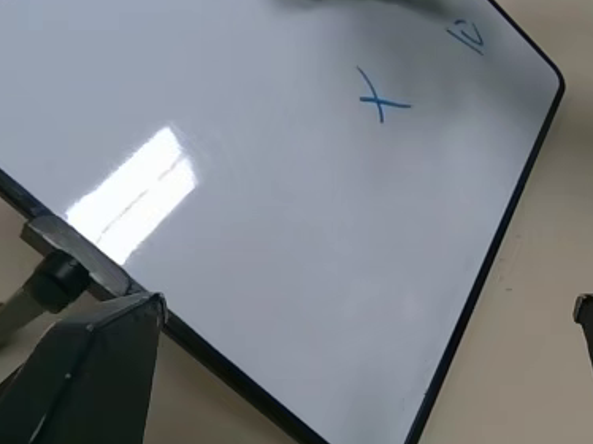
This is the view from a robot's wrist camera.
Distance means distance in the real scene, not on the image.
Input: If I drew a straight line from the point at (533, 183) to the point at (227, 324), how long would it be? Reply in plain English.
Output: It's about 195 millimetres.
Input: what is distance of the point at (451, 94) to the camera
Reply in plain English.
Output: I'd say 308 millimetres.
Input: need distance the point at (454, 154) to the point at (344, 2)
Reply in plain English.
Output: Approximately 86 millimetres.
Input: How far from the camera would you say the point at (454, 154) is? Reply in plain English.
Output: Its depth is about 293 millimetres.
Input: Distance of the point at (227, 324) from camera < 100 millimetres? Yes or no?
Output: no
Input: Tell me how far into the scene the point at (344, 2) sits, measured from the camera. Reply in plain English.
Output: About 286 millimetres from the camera.
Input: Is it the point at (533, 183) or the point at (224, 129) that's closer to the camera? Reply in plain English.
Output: The point at (224, 129).
